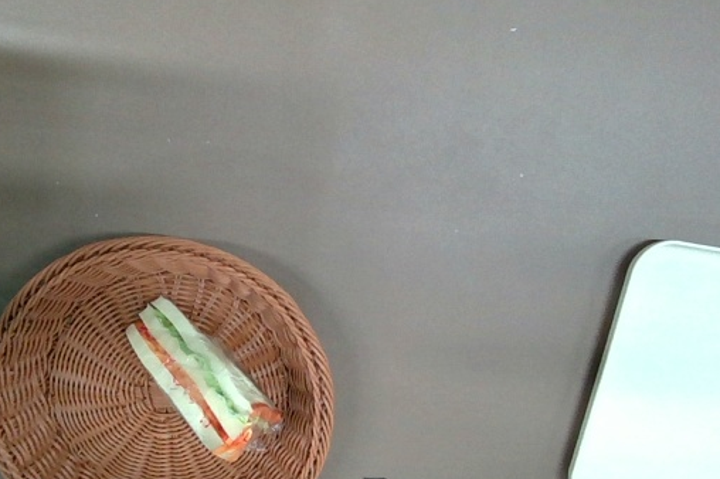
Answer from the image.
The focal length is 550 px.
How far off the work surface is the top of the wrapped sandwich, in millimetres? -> About 133mm
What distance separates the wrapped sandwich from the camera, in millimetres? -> About 389mm
